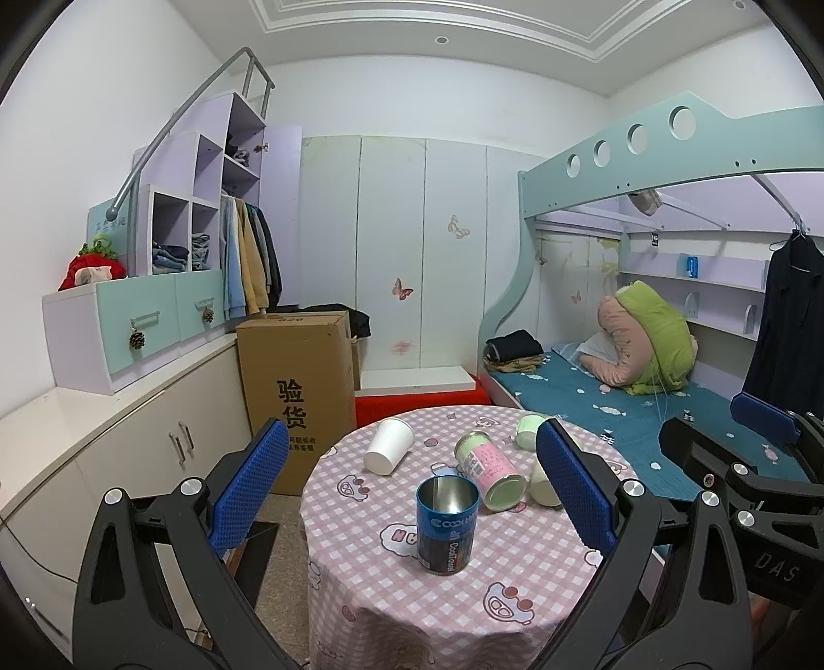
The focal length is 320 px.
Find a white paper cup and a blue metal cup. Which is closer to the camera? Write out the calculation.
White paper cup: pixel (393, 438), depth ≈ 51.1 cm
Blue metal cup: pixel (447, 501), depth ≈ 30.1 cm
Comparison: 30.1 < 51.1
Answer: blue metal cup
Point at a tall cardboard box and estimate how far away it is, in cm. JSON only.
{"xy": [296, 359], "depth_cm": 116.6}
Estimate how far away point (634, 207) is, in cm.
175.3
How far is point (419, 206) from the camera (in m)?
1.806
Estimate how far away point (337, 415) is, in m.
1.243
